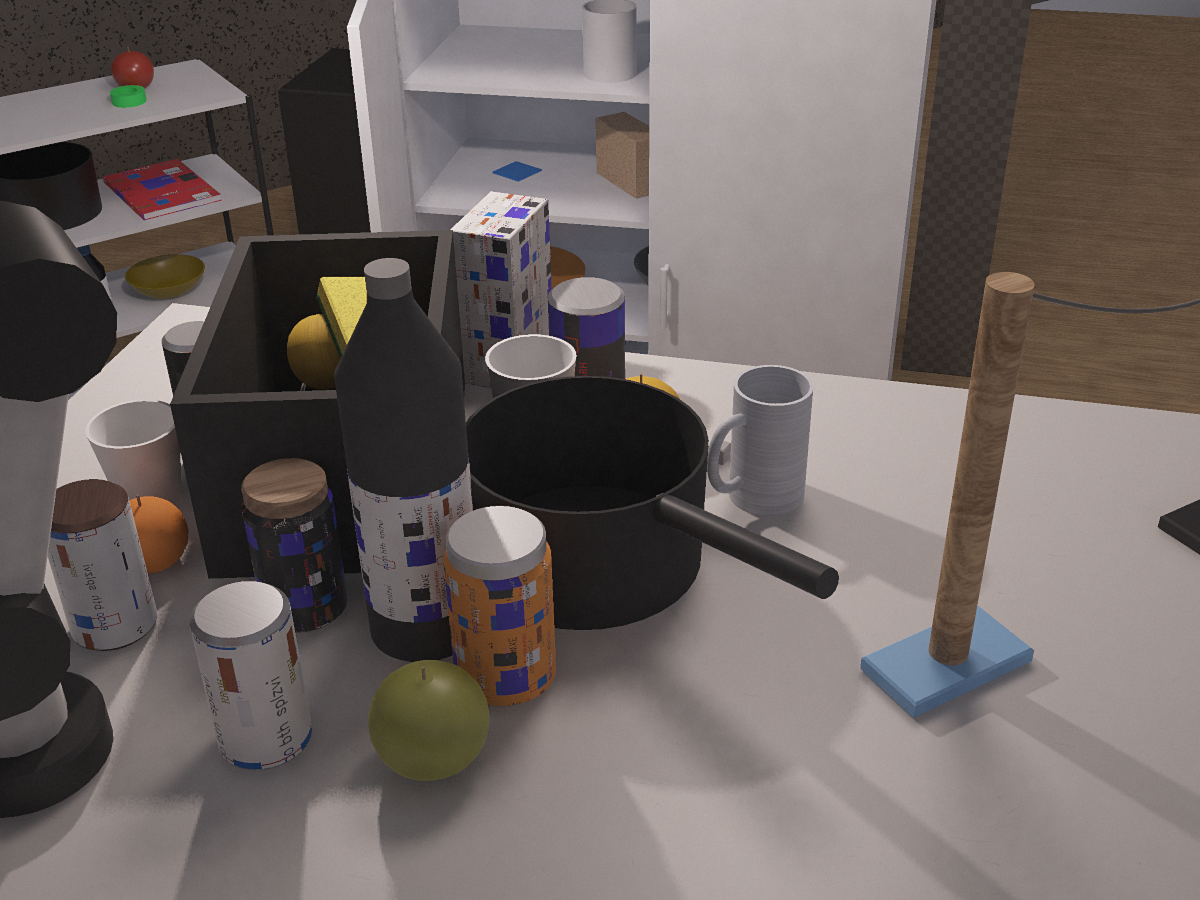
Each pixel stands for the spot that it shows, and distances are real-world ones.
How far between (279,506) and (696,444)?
0.340m

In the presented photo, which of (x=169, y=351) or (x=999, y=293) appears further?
(x=169, y=351)

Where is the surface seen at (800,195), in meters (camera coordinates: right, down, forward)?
(0.296, -0.375, 2.033)

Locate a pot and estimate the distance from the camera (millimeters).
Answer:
(614,467), 1222 millimeters

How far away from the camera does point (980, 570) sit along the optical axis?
974 mm

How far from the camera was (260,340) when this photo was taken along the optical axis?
131.2cm

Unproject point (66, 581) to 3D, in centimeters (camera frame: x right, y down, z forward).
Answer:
(-39.8, 9.8, 102.8)

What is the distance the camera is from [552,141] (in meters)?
2.405

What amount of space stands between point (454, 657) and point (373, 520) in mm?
118

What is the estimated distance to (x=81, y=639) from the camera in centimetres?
106.1

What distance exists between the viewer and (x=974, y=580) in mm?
976

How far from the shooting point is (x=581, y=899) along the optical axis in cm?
86.8

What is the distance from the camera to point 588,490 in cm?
123.1

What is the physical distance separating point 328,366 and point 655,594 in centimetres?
35.7

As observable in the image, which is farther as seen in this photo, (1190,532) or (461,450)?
(1190,532)

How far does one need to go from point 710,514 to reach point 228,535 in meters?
0.400

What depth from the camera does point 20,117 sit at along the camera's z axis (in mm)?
2232
